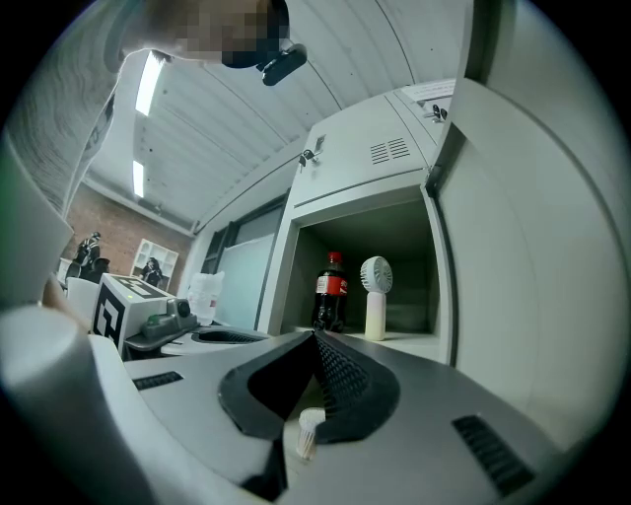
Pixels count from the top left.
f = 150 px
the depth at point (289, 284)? 11.1 inches or so.
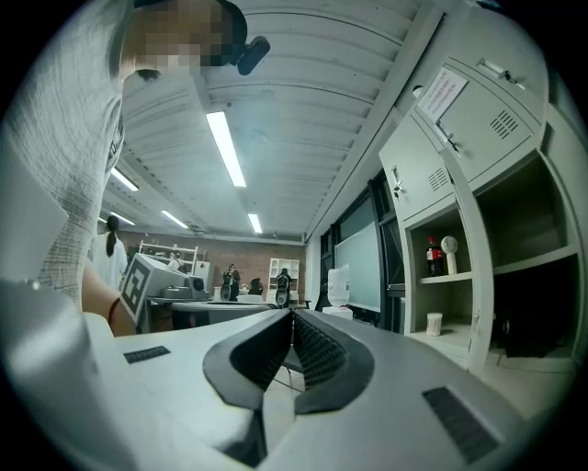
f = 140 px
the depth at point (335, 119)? 54.8 inches or so.
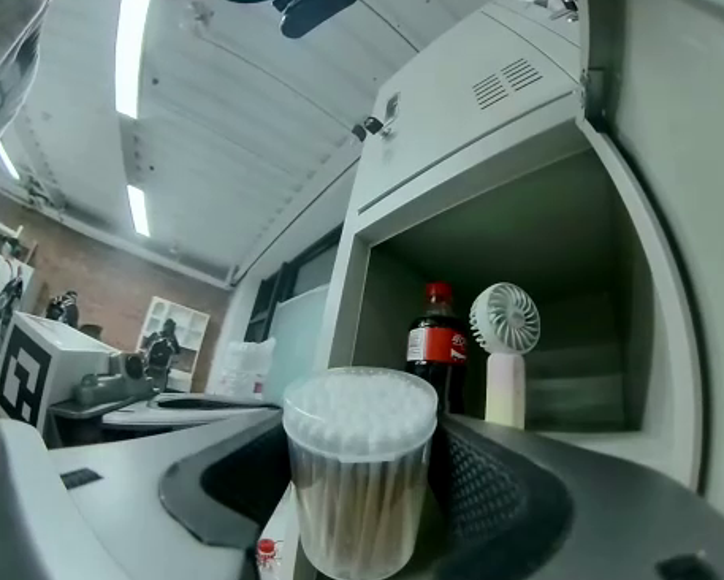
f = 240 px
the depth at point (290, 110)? 61.4 inches or so.
